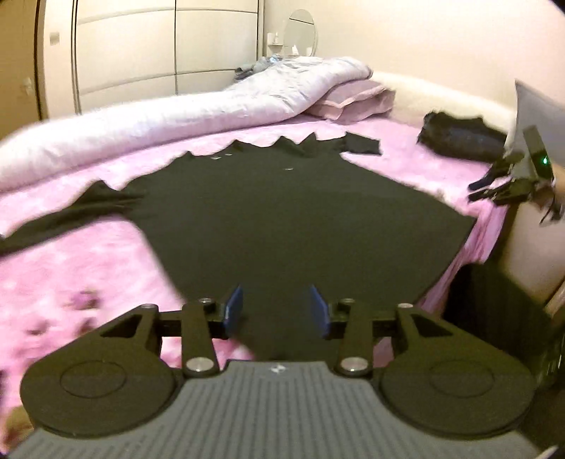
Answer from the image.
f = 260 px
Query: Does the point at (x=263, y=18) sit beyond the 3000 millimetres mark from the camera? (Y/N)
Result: N
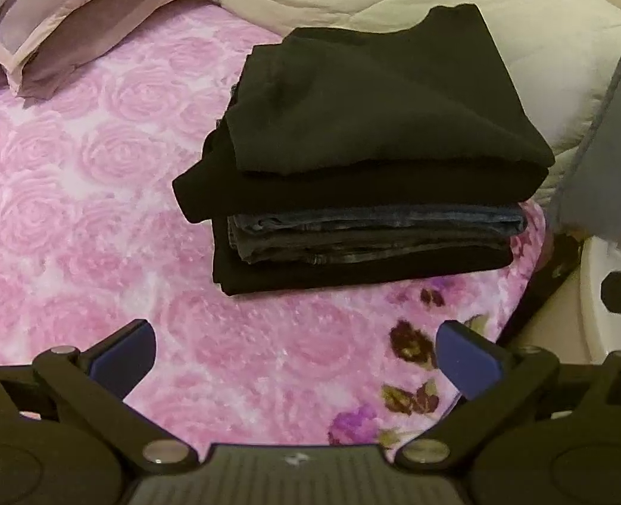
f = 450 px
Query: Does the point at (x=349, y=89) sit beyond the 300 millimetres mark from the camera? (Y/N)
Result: Y
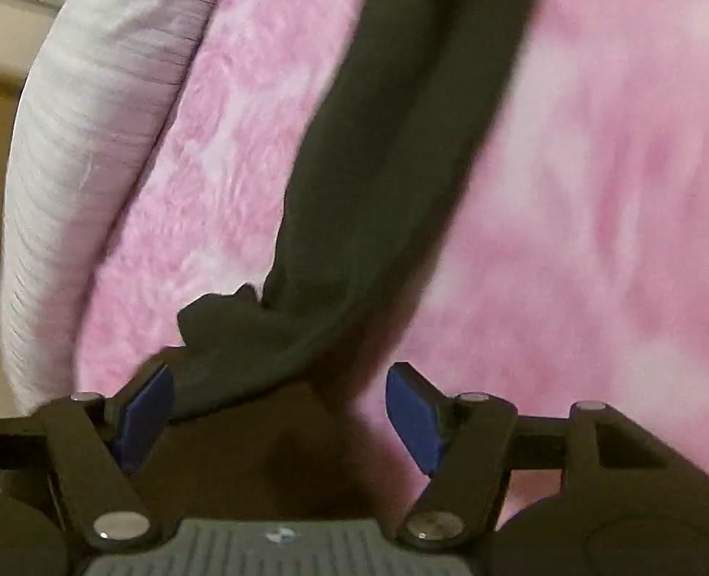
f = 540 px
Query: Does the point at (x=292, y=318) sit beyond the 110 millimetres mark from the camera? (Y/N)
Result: Y
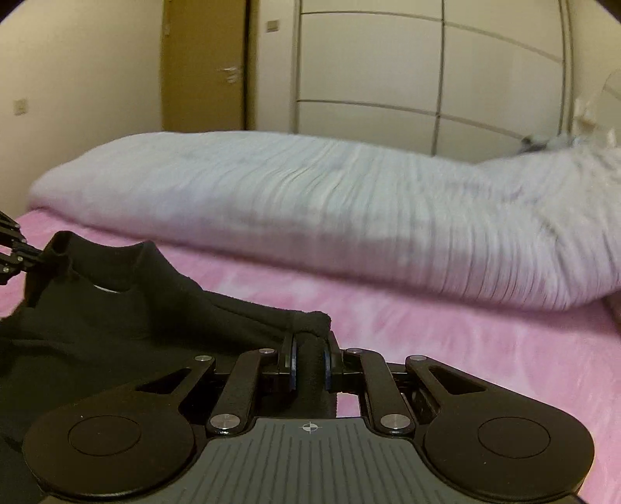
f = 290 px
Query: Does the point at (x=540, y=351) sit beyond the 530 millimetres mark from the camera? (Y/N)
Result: N
